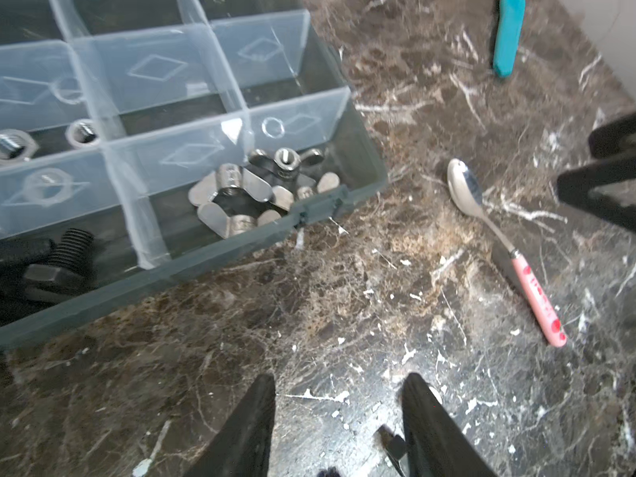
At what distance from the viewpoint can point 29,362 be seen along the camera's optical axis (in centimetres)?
16.1

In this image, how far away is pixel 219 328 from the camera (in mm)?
182

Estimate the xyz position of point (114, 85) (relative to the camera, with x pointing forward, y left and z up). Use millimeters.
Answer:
(182, 130, 92)

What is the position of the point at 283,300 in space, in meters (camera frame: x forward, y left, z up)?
(0.194, 0.024, -0.041)

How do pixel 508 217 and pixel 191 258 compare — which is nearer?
pixel 191 258

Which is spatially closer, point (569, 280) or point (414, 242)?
point (414, 242)

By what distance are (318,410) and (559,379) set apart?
213 millimetres

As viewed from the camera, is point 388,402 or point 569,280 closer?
point 388,402

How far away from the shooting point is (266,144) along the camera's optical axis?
0.20 m

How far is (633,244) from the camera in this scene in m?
0.28

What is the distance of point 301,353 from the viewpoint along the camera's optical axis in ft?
0.61

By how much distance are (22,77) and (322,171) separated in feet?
0.58

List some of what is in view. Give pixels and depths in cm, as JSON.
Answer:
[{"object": "containers", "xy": [153, 70], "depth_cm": 18.4}]

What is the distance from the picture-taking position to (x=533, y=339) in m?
0.22

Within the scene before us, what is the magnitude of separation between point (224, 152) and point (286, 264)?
0.08 meters

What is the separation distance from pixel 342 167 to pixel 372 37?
0.523 ft

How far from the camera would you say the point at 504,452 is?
193 millimetres

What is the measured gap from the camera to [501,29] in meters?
0.32
